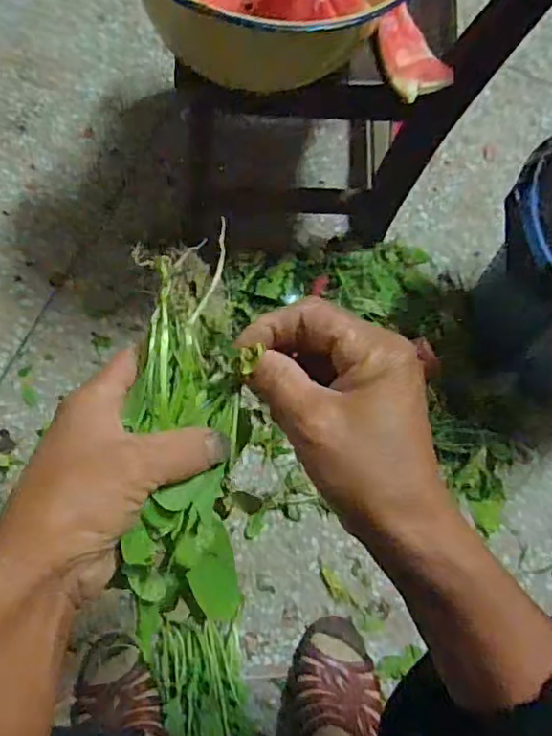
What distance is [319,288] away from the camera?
775 mm

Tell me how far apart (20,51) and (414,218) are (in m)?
0.611

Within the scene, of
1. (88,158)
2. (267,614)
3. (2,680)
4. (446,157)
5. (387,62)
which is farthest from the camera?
(446,157)

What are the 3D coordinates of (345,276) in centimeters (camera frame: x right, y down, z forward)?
(8.2, -10.9, 77.8)

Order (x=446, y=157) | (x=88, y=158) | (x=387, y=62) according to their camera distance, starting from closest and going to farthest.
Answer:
(x=387, y=62), (x=88, y=158), (x=446, y=157)

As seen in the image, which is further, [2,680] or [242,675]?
[242,675]

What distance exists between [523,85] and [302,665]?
0.871 meters

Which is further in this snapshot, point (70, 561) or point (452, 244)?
point (452, 244)

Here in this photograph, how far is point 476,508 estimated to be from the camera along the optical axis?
718mm

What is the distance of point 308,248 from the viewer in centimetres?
80.5

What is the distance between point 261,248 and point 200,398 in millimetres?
539

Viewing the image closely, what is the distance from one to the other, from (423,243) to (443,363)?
0.193 meters

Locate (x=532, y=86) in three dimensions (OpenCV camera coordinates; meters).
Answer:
(0.364, -0.403, 0.985)

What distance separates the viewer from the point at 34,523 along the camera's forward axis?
8.48 inches

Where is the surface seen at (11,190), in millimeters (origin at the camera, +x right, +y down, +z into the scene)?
(-358, -237, 788)

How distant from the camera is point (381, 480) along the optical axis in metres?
0.249

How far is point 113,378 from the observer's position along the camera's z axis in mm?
268

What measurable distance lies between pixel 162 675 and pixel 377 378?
1.584 ft

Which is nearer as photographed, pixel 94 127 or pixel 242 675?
pixel 242 675

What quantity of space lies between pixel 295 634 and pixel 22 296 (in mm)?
525

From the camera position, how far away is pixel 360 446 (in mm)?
251

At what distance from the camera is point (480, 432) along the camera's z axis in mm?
723

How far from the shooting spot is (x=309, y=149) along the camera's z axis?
87.5cm
